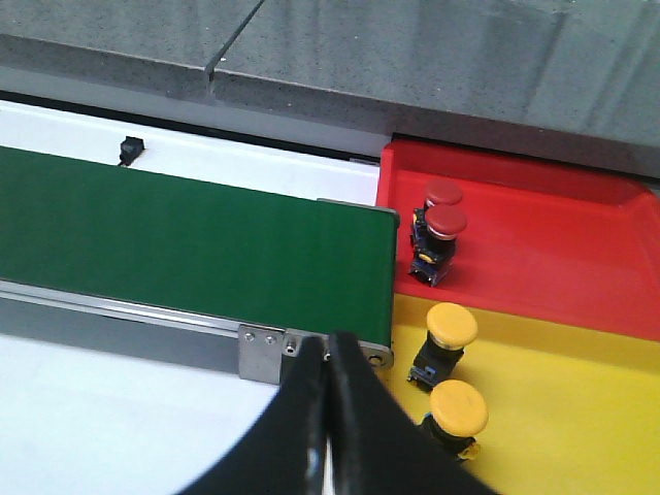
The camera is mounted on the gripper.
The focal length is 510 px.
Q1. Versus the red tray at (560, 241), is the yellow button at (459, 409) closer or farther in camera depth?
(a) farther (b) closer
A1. (b)

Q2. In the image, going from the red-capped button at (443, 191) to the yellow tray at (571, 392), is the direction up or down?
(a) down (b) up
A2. (a)

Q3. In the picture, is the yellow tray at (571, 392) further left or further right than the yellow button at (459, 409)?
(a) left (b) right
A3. (b)

